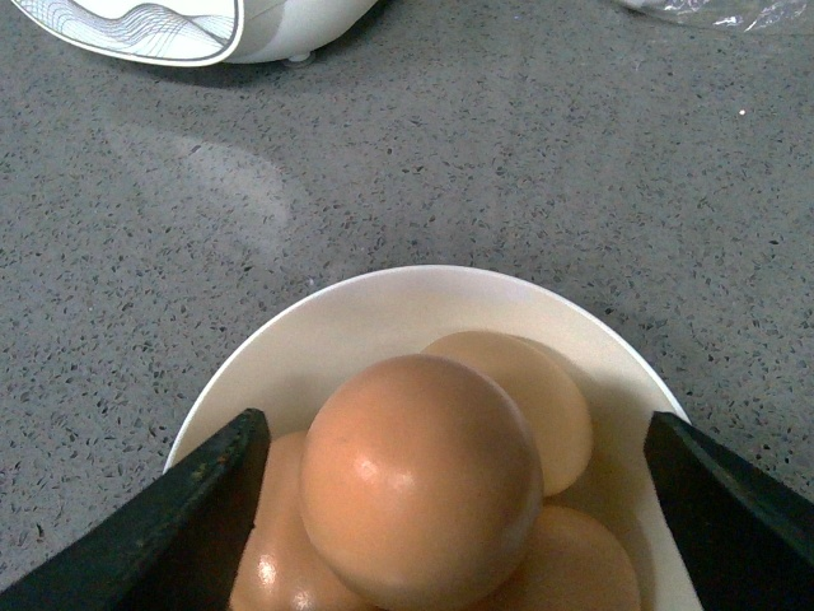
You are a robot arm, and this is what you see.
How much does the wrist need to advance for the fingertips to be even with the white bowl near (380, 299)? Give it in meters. 0.045 m
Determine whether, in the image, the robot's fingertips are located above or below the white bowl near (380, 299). below
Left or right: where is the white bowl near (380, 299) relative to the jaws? left
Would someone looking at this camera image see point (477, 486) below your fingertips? yes
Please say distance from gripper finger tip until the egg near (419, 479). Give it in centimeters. 2.8 cm
